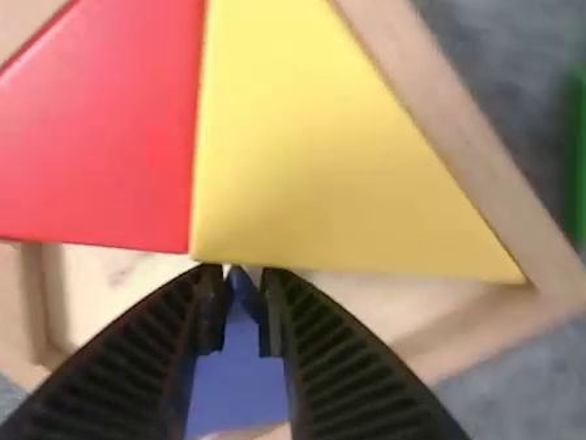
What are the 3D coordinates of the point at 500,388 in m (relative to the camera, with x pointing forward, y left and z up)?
(0.159, -0.053, -0.043)

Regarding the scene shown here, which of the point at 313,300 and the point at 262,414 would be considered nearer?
the point at 313,300

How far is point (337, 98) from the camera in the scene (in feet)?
0.359

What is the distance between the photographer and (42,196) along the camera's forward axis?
12.0 cm

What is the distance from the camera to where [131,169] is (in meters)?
0.117

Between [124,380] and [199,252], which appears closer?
[124,380]

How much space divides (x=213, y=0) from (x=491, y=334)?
97 mm

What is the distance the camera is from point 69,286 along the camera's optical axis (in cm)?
14.0

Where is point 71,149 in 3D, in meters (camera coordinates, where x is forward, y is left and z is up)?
(0.115, 0.044, 0.014)

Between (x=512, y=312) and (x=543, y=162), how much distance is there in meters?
0.035

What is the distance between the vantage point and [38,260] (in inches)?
5.31

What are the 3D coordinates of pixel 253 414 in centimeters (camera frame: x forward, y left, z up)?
(15.5, 1.0, -4.9)

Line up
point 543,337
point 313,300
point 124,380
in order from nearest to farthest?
point 124,380, point 313,300, point 543,337

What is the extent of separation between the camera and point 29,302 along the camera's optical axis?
0.444ft

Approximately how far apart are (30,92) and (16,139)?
1.1cm

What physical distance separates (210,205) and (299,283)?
24mm

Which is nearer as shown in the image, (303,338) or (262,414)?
(303,338)

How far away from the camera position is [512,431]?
0.168 meters

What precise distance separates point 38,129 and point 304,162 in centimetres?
5.2

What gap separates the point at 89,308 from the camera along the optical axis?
0.470 feet

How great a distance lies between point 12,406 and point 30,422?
0.304 feet

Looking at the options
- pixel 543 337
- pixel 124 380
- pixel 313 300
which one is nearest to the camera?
pixel 124 380

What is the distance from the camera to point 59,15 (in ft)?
0.332
